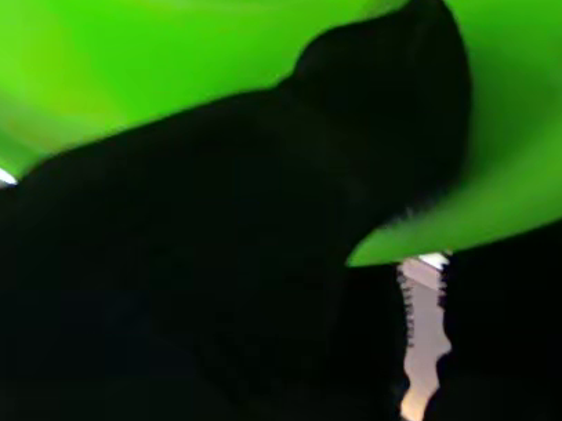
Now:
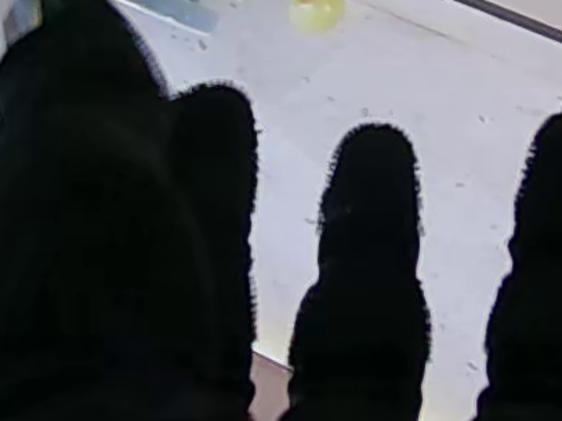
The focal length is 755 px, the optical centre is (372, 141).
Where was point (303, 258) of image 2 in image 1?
hidden
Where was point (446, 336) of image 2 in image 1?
hidden
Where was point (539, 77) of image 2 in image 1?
out of view
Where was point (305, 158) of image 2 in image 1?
out of view
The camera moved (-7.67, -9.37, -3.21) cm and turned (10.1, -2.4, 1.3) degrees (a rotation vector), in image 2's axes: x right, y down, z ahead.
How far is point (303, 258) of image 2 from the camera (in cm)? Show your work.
Same point in image 1: hidden, so can't triangulate
Estimated depth ≈ 60.7 cm
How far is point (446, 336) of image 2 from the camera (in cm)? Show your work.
Same point in image 1: hidden, so can't triangulate
Estimated depth ≈ 59.4 cm
